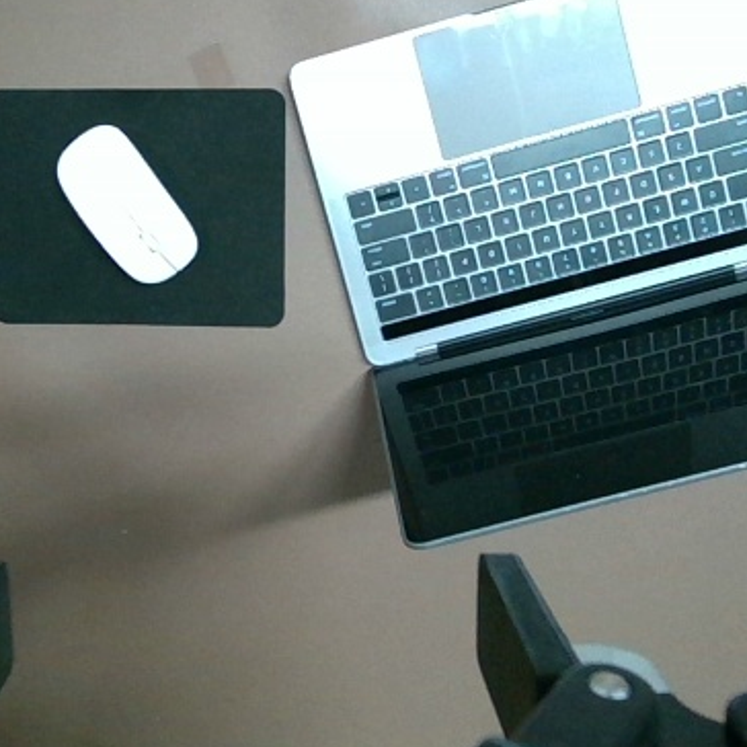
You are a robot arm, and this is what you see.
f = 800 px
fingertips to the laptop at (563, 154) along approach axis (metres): 0.369
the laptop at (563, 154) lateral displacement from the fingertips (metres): 0.184 right
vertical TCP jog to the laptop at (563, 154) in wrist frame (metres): 0.110 up
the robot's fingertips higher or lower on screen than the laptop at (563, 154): lower
